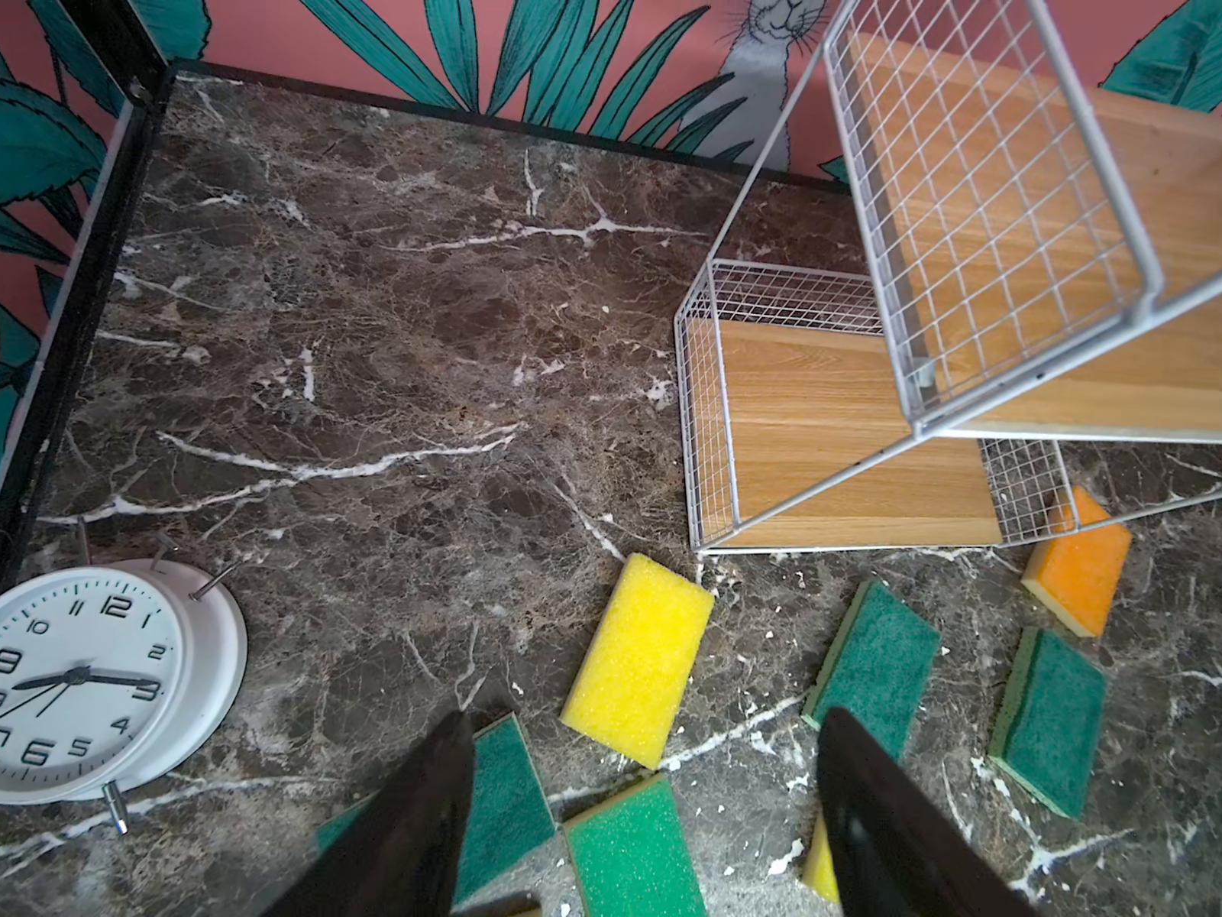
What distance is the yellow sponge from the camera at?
Around 13.9 inches
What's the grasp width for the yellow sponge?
Around 2.8 inches
